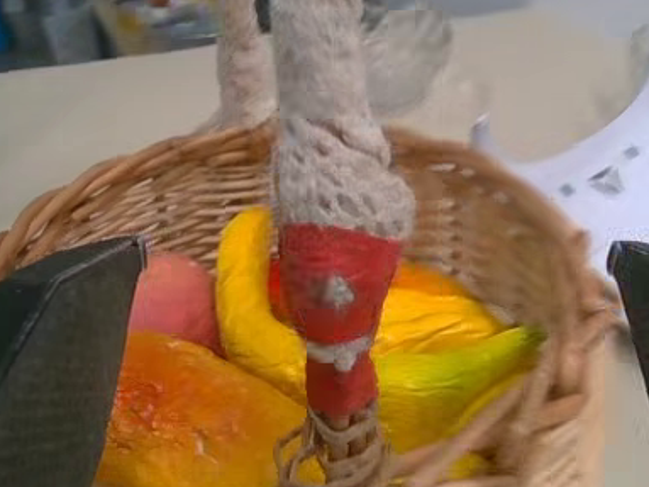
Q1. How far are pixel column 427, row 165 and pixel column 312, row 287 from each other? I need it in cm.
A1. 18.7 centimetres

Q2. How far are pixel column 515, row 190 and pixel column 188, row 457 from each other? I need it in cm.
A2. 15.8 centimetres

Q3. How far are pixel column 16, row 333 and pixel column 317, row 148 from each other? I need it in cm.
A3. 5.0 centimetres

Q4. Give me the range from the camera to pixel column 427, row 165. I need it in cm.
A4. 28.0 centimetres

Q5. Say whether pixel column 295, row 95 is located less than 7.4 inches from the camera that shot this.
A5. yes

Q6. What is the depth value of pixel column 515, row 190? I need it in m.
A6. 0.256 metres

